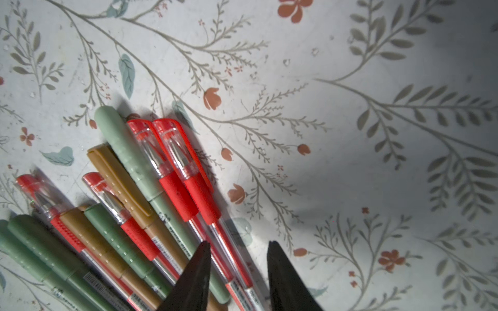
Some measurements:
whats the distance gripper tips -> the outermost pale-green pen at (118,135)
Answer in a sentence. The Euclidean distance from the gripper fingertips to the outermost pale-green pen at (118,135) is 9.4cm.
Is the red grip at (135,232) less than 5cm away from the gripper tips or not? nope
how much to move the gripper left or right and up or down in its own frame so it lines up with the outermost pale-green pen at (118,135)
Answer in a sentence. Aligning the claw with the outermost pale-green pen at (118,135) in the gripper's frame takes 7.3cm to the left and 5.1cm up.
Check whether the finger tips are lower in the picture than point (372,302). Nope.
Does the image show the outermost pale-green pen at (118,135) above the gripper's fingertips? Yep.
